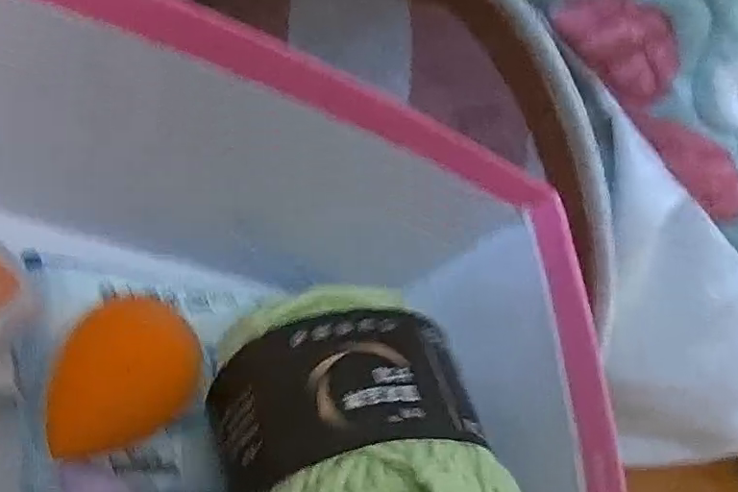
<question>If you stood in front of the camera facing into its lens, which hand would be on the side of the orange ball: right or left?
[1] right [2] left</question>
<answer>1</answer>
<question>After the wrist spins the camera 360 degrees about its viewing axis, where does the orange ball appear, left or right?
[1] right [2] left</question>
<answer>2</answer>
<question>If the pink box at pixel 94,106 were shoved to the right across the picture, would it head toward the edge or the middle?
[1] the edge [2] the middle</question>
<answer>2</answer>
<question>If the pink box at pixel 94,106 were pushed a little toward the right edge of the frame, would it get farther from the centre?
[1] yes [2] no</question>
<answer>2</answer>
